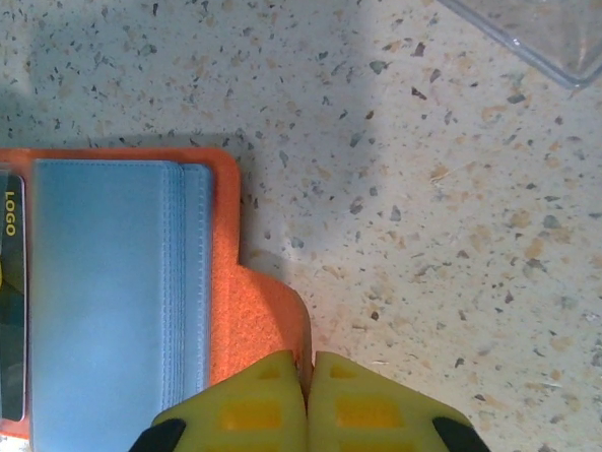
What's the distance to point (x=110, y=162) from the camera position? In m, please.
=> about 0.111 metres
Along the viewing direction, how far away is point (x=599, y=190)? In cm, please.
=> about 8.1 centimetres
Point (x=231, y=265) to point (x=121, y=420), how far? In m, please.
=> about 0.056 metres
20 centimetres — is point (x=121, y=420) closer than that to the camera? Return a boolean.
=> true
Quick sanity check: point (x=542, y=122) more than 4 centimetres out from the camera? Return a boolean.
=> true
